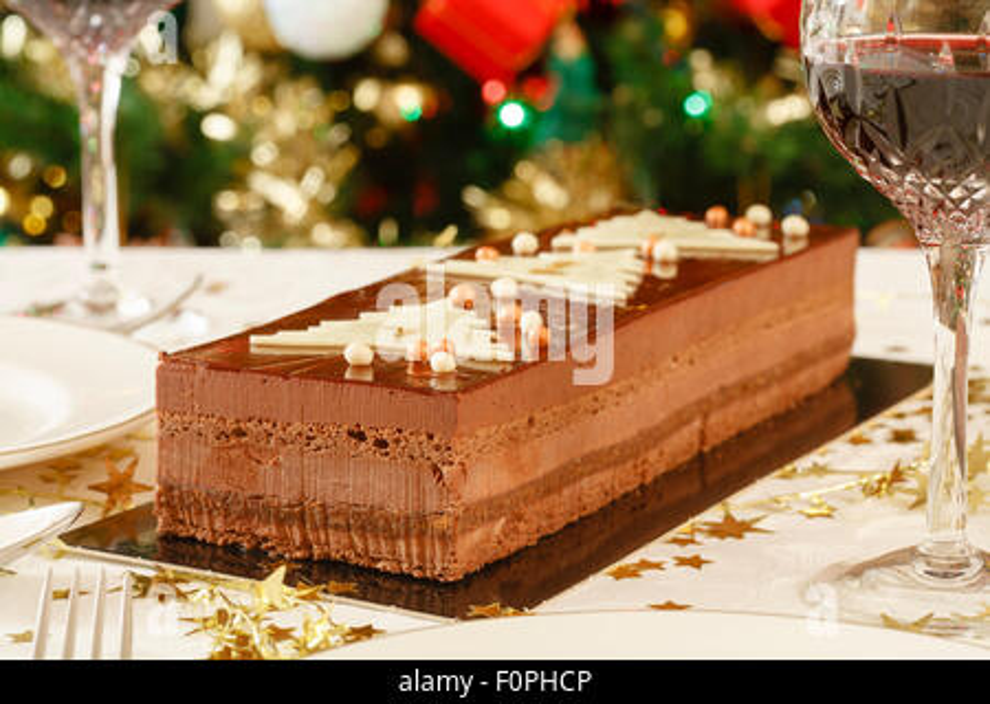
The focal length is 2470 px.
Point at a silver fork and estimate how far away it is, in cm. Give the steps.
Pixel: (75, 617)
Edges: (36, 623), (130, 614)
Size in pixels = sqrt((130 - 36)^2 + (623 - 614)^2) = 94 px
Physical size ≈ 2.5 cm
Distance = focal length * physical size / size in pixels = 2470 * 2.5 / 94 = 65.7 cm
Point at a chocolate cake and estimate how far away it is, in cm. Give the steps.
Pixel: (500, 390)
Edges: (157, 496), (850, 291)
Size in pixels = sqrt((850 - 157)^2 + (496 - 291)^2) = 723 px
Physical size ≈ 23.7 cm
Distance = focal length * physical size / size in pixels = 2470 * 23.7 / 723 = 81.0 cm
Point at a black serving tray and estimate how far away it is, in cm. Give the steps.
Pixel: (564, 544)
Edges: (69, 544), (927, 379)
Size in pixels = sqrt((927 - 69)^2 + (544 - 379)^2) = 874 px
Physical size ≈ 29.0 cm
Distance = focal length * physical size / size in pixels = 2470 * 29.0 / 874 = 82.0 cm
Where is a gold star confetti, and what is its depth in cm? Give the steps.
Pixel: (731, 526)
Edges: (700, 526), (771, 531)
Size in pixels = sqrt((771 - 700)^2 + (531 - 526)^2) = 71 px
Physical size ≈ 2.3 cm
Distance = focal length * physical size / size in pixels = 2470 * 2.3 / 71 = 80.0 cm
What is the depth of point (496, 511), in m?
0.79
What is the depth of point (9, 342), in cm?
94.6
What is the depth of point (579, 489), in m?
0.84
